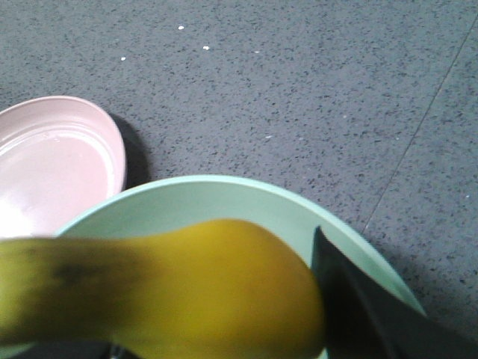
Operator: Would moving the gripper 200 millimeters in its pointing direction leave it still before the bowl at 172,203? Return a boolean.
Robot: False
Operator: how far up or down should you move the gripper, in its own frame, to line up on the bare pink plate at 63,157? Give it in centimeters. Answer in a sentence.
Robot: For the arm to point straight at the bare pink plate at 63,157, its up/down shift in the gripper's frame is 3.0 centimeters down.
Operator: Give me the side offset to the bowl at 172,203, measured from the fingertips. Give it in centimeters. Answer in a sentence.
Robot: Laterally, the bowl at 172,203 lies away from the gripper tips by 3.6 centimeters to the left.
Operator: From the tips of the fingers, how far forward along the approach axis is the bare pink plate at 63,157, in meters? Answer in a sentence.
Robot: Counting only the direction the gripper points, the bare pink plate at 63,157 is ahead of the jaw tips by 0.202 meters.
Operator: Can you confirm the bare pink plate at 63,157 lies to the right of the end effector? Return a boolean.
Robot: False
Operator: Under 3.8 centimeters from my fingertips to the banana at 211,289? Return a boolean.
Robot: False
